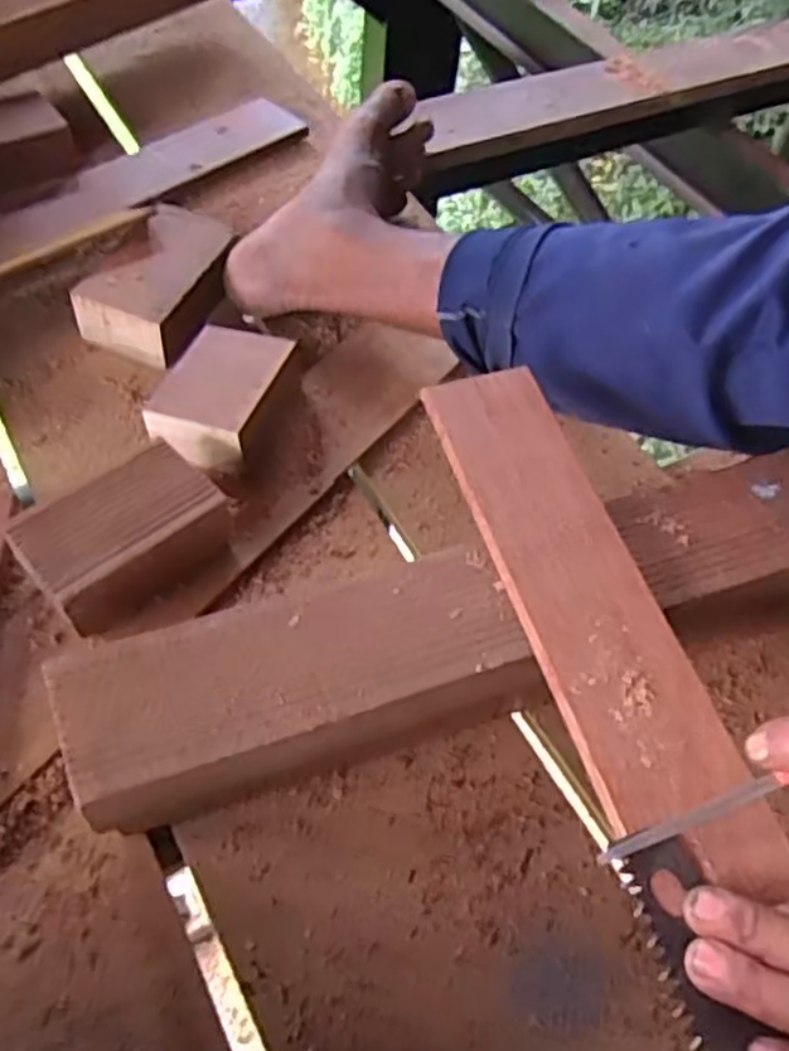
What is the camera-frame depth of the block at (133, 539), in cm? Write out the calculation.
Edges: (40, 591), (211, 481)
Real span parallel to the image plane ≈ 11.6 cm
Apparent span = √((211 - 40)² + (591 - 481)²) = 203 px
Focal length ≈ 840 px
Depth = focal length · real span / apparent span = 840 · 11.6 / 203 = 48.0 cm
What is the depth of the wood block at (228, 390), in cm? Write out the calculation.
Edges: (250, 331), (189, 464)
Real span parallel to the image plane ≈ 9.6 cm
Apparent span = √((250 - 189)² + (464 - 331)²) = 146 px
Depth = focal length · real span / apparent span = 840 · 9.6 / 146 = 55.2 cm
